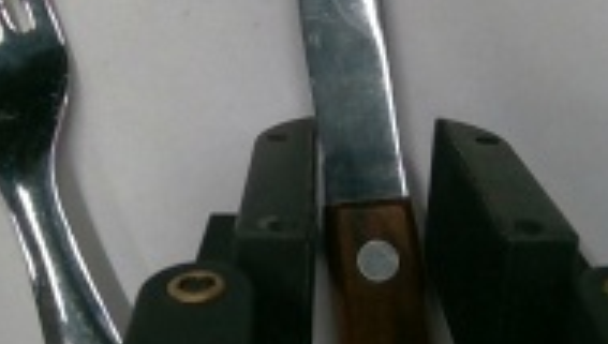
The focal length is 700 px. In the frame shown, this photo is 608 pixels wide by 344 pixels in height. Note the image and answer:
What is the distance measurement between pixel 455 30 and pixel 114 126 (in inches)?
2.37

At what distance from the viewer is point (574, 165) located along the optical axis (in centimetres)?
11.3

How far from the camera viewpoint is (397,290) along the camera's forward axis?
0.283 ft

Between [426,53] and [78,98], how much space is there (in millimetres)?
59

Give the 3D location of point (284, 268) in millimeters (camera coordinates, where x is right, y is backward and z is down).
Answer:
(-2, -70, 9)

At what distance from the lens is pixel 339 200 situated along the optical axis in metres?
0.091

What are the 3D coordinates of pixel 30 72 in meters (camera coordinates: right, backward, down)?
(-0.046, -0.116, -0.017)

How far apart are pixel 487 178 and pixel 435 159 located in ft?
0.042

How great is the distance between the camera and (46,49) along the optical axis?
0.117m

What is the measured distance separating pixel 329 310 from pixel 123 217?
4.0 centimetres

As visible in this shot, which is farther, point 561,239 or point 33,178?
point 33,178

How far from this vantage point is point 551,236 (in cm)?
6.9

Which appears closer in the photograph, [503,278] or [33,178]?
[503,278]

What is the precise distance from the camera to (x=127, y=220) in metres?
0.112

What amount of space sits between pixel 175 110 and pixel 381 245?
46 mm

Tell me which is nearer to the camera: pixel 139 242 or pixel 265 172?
pixel 265 172

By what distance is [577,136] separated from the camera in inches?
4.51

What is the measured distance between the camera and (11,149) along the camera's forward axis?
0.112m

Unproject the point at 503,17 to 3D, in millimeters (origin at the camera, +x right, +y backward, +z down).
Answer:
(35, -120, -27)

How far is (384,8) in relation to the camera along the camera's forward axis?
4.76 inches

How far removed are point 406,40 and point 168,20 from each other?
0.136 ft
